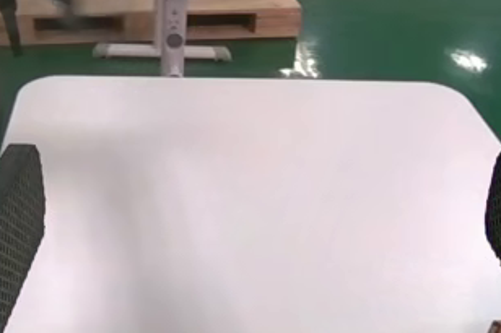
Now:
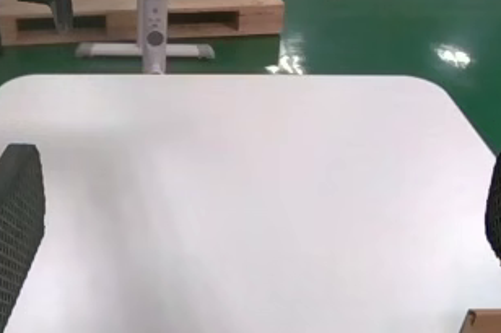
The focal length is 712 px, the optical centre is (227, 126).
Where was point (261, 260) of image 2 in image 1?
[276, 265]
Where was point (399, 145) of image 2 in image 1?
[415, 152]
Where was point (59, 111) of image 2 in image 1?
[78, 112]
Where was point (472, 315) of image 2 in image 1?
[497, 327]
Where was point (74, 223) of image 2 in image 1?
[89, 225]
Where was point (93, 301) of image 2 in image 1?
[109, 302]
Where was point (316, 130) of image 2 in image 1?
[332, 136]
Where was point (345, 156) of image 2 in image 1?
[361, 162]
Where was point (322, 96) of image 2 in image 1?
[338, 100]
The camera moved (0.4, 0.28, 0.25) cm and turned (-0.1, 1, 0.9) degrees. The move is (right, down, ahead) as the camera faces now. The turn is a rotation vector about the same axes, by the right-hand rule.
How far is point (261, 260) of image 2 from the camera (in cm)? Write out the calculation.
In image 1: (276, 265)
Lens distortion: small
Corrected for the turn = (276, 265) rotated by (0.1, -1, -0.9) degrees = (266, 263)
Parallax in x = 266 - 261 = 5 px, too small to triangulate
Estimated depth ~ 65.3 cm
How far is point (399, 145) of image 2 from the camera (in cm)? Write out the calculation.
In image 1: (415, 152)
Lens distortion: small
Corrected for the turn = (415, 152) rotated by (0.1, -1, -0.9) degrees = (402, 148)
Parallax in x = 402 - 399 = 3 px, too small to triangulate
Estimated depth ~ 81.0 cm
